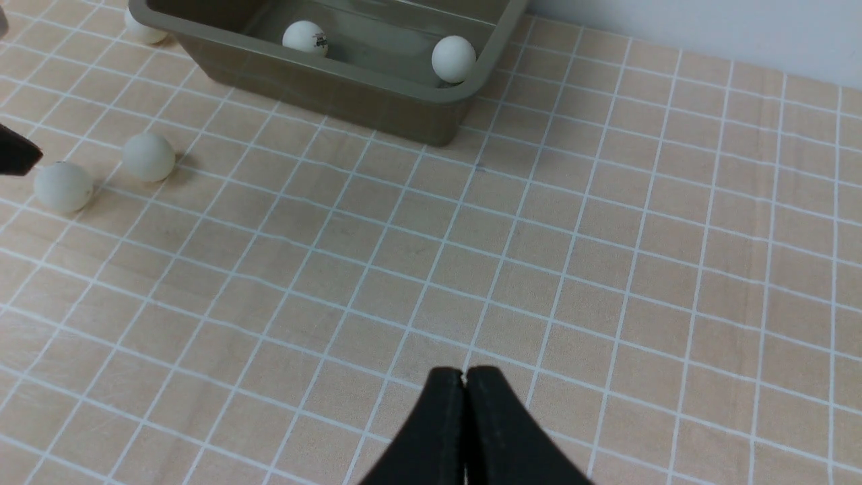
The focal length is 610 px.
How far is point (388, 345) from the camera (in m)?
0.432
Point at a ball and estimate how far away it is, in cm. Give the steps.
Pixel: (453, 56)
Opposite edges: (441, 79), (463, 38)
Size in pixels = √((463 - 441)² + (79 - 38)²) = 47 px
True size ≈ 4.0 cm
Distance from the camera = focal length × true size / size in pixels = 610 × 4.0 / 47 = 51.9 cm
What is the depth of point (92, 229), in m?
0.486
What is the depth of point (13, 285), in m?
0.460
